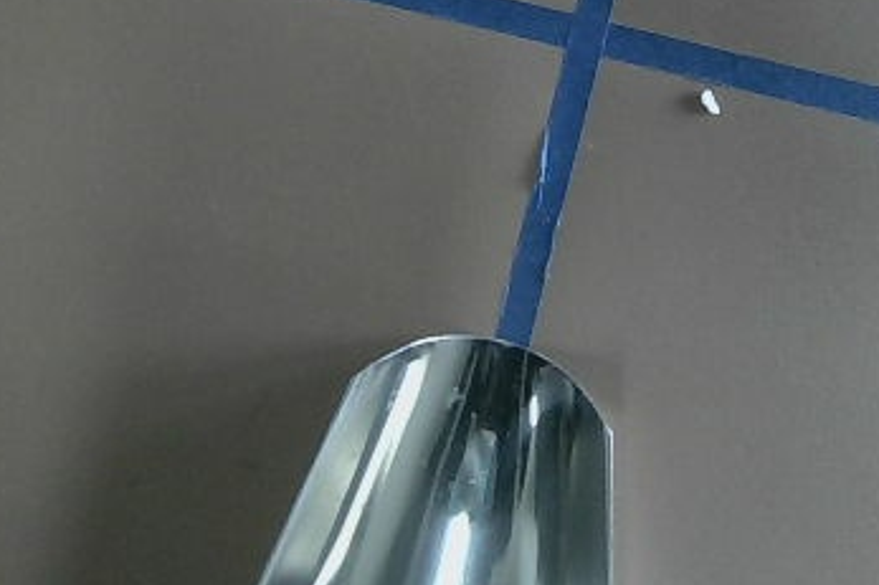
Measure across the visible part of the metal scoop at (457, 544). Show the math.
Physical size ~ 8.7 cm
Edge pixels: (277, 544), (609, 544)
Apparent size = 609 - 277 = 332 px
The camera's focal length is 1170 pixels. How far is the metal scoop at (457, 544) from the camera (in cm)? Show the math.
Depth = focal length * physical size / apparent size = 1170 * 8.7 / 332 = 30.7 cm
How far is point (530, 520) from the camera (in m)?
0.312
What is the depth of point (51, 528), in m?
0.321
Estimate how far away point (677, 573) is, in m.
0.326
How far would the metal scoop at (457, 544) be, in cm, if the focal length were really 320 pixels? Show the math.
Depth = focal length * physical size / apparent size = 320 * 8.7 / 332 = 8.4 cm
